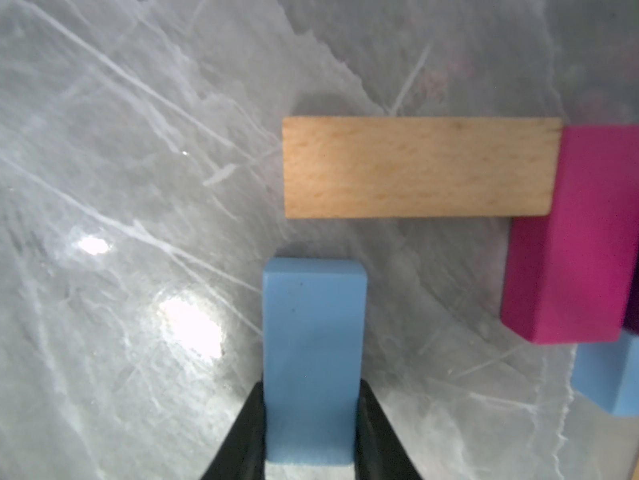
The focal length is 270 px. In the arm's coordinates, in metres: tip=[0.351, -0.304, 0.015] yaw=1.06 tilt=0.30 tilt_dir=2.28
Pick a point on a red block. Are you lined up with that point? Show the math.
Red block: at (572, 251)
Where the gripper would land: (316, 393)
Offset right in the picture ≈ 0.074 m
Offset up in the picture ≈ 0.050 m
Picture right, in the arm's axes = (cos(yaw), sin(yaw)) = (cos(1.06), sin(1.06)) = (0.489, 0.872)
Picture up, in the arm's axes = (-sin(yaw), cos(yaw)) = (-0.872, 0.489)
Move = offset right × picture right + offset up × picture up = 0.074 × (0.489, 0.872) + 0.050 × (-0.872, 0.489) = (-0.007, 0.089) m
Target = tip + move = (0.351, -0.304) + (-0.007, 0.089) = (0.344, -0.215) m
Distance to move = √((-0.007)² + 0.089²) = 0.089 m
Lined up (within 0.02 m)? 0.089 ≥ 0.02, so no
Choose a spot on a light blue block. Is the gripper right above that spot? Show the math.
Light blue block: at (301, 397)
Where the gripper would land: (316, 393)
Offset right in the picture ≈ -0.005 m
Offset up in the picture ≈ 0.013 m
Picture right, in the arm's axes = (cos(yaw), sin(yaw)) = (cos(1.06), sin(1.06)) = (0.489, 0.872)
Picture up, in the arm's axes = (-sin(yaw), cos(yaw)) = (-0.872, 0.489)
Move = offset right × picture right + offset up × picture up = -0.005 × (0.489, 0.872) + 0.013 × (-0.872, 0.489) = (-0.014, 0.002) m
Target = tip + move = (0.351, -0.304) + (-0.014, 0.002) = (0.337, -0.302) m
Distance to move = √((-0.014)² + 0.002²) = 0.014 m
Lined up (within 0.02 m)? 0.014 < 0.02, so yes
